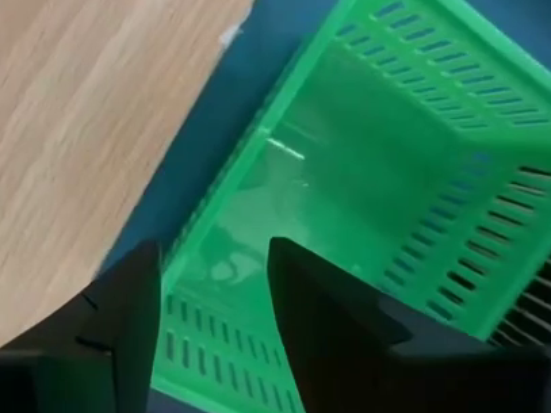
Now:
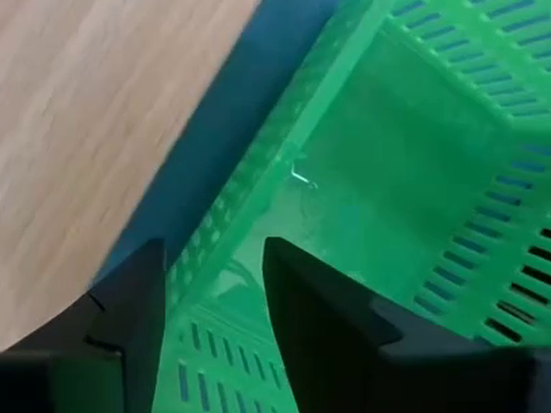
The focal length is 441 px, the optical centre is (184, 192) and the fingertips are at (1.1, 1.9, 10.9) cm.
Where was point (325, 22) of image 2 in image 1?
[293, 52]
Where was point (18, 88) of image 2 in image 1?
[43, 124]
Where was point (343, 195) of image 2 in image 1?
[310, 197]
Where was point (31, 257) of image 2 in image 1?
[53, 252]
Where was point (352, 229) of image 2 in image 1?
[320, 226]
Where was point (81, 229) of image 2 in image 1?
[90, 230]
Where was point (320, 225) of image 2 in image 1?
[294, 223]
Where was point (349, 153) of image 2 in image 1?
[315, 162]
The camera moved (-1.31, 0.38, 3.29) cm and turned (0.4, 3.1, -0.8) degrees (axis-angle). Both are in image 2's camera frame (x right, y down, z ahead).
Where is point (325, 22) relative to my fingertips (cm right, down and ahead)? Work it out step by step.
Same point in image 1: (293, 52)
Lens distortion: small
Without the rotation = (293, 52) rotated by (-0.4, -3.1, 0.8) degrees = (270, 58)
Disparity in x = 270 - 325 = -55 px
Pixels from centre = 270 - 184 = 86 px
Depth = (focal length * move right - pixels from centre * move ahead) / disparity = (441 * (-1.31) - 86 * 3.29) / (-55) = (-577.71 - 282.94) / (-55) = -860.65 / (-55) = 15.6 cm
Right of the camera = (x - centre x) * depth / focal length = (325 - 184) * 15.6 / 441 = 5.0 cm
Down from the camera = (y - centre y) * depth / focal length = (22 - 192) * 15.6 / 441 = -6.0 cm
Offset = (right, down, depth) - fingertips = (5.0, -6.0, 15.6) - (1.1, 1.9, 10.9) = (3.9, -7.9, 4.7) cm
Between the fingers? no
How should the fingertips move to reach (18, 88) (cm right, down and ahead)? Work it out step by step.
Same point in image 1: (43, 124)
Lens distortion: small
Without the rotation = (43, 124) rotated by (-0.4, -3.1, 0.8) degrees = (17, 124)
Disparity in y = 124 - 88 = 36 px
Pixels from centre = 124 - 192 = -68 px
Depth = (focal length * move down - pixels from centre * move ahead) / disparity = (441 * 0.38 - (-68) * 3.29) / 36 = (167.58 - (-223.72)) / 36 = 391.3 / 36 = 10.9 cm
Right of the camera = (x - centre x) * depth / focal length = (18 - 184) * 10.9 / 441 = -4.1 cm
Down from the camera = (y - centre y) * depth / focal length = (88 - 192) * 10.9 / 441 = -2.6 cm
Offset = (right, down, depth) - fingertips = (-4.1, -2.6, 10.9) - (1.1, 1.9, 10.9) = (-5.2, -4.5, 0.0) cm
Between the fingers? no
